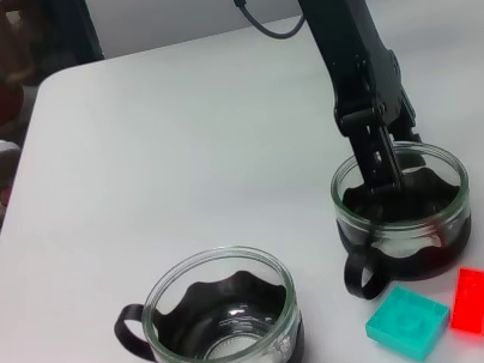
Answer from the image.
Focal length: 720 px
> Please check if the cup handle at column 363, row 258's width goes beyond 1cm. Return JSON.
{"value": true}
